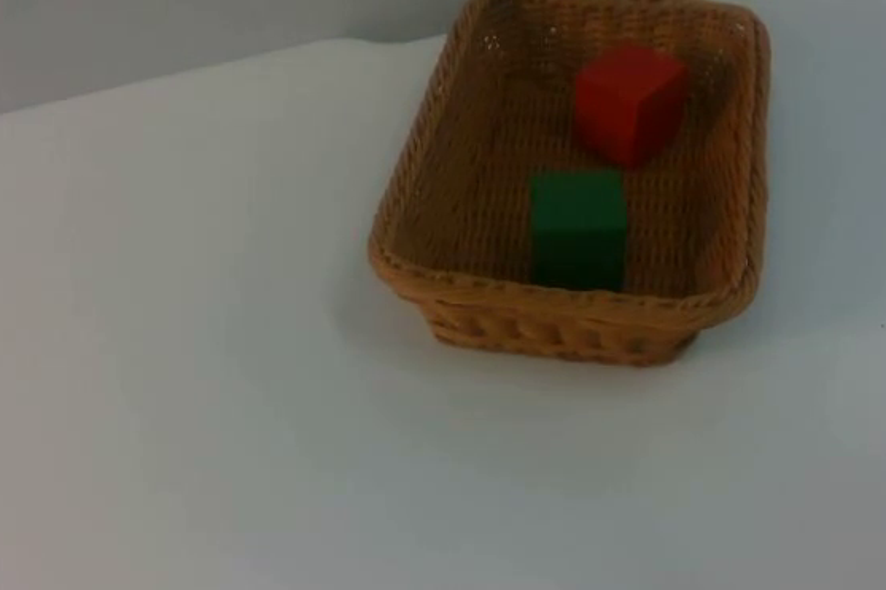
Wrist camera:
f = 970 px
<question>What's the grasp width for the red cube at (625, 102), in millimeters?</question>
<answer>70 millimeters.</answer>
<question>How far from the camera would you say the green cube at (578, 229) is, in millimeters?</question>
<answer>495 millimeters.</answer>
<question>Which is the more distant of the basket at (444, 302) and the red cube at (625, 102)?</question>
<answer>The red cube.</answer>
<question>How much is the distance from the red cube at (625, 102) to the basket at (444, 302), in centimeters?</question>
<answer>19.1 centimeters.</answer>
